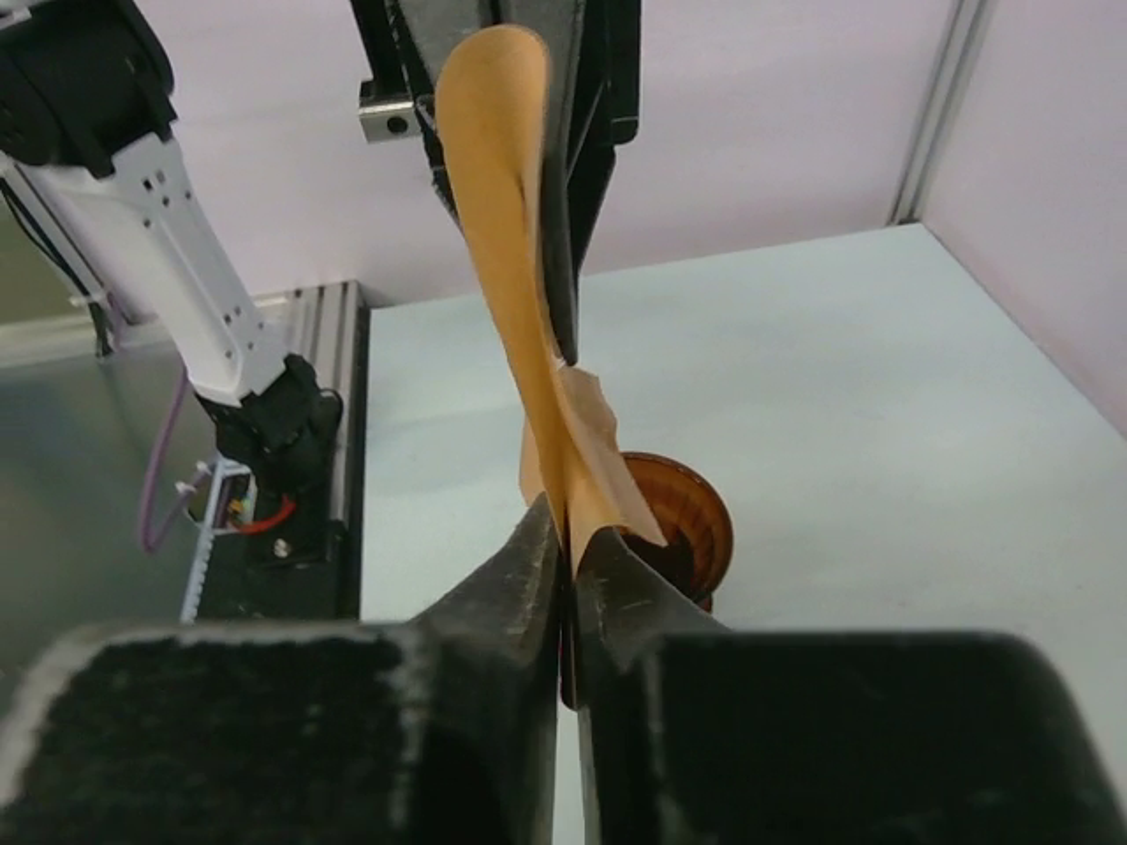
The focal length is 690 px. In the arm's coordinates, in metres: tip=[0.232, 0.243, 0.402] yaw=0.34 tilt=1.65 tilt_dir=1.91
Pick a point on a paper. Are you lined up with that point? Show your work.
Paper: at (490, 95)
Spot straight below the gripper: (565, 504)
Error right in the picture: about -0.011 m
Error up in the picture: about 0.039 m
Picture right, in the arm's axes = (cos(yaw), sin(yaw)) = (cos(0.34), sin(0.34)) = (0.943, 0.333)
Picture up, in the arm's axes = (-sin(yaw), cos(yaw)) = (-0.333, 0.943)
Move = error right * picture right + error up * picture up = -0.011 * (0.943, 0.333) + 0.039 * (-0.333, 0.943) = (-0.023, 0.033) m
Goal = tip + move = (0.232, 0.243) + (-0.023, 0.033) = (0.209, 0.276) m
Distance to move = sqrt((-0.023)^2 + 0.033^2) = 0.040 m
Lined up (within 0.02 m)? 0.040 >= 0.02, so no
